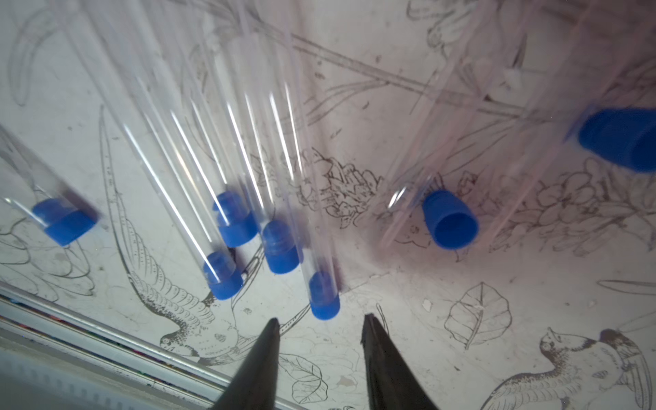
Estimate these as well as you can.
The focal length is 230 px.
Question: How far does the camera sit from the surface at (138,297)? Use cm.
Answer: 14.9 centimetres

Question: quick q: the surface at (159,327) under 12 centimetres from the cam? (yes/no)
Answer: no

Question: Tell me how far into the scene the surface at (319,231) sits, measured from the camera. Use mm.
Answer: 110 millimetres

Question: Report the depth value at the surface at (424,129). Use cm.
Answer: 8.5 centimetres

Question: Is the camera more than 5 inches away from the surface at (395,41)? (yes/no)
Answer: no

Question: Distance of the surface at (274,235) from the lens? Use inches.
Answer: 4.1 inches

